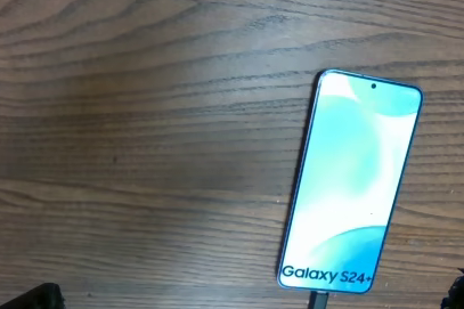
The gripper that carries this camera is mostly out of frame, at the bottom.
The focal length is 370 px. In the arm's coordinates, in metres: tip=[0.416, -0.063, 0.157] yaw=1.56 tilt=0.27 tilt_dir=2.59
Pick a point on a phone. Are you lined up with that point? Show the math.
Phone: pixel (365, 107)
Where the gripper would land: (210, 170)
Offset right in the image ≈ 0.103 m
Offset up in the image ≈ 0.043 m
Image right, in the arm's axes = (cos(yaw), sin(yaw)) = (cos(1.56), sin(1.56)) = (0.011, 1.000)
Image up, in the arm's axes = (-sin(yaw), cos(yaw)) = (-1.000, 0.011)
Move = offset right × image right + offset up × image up = 0.103 × (0.011, 1.000) + 0.043 × (-1.000, 0.011) = (-0.042, 0.103) m
Target = tip + move = (0.416, -0.063) + (-0.042, 0.103) = (0.374, 0.040) m
Distance to move = √((-0.042)² + 0.103²) = 0.111 m
Lined up (within 0.02 m)? 0.111 ≥ 0.02, so no
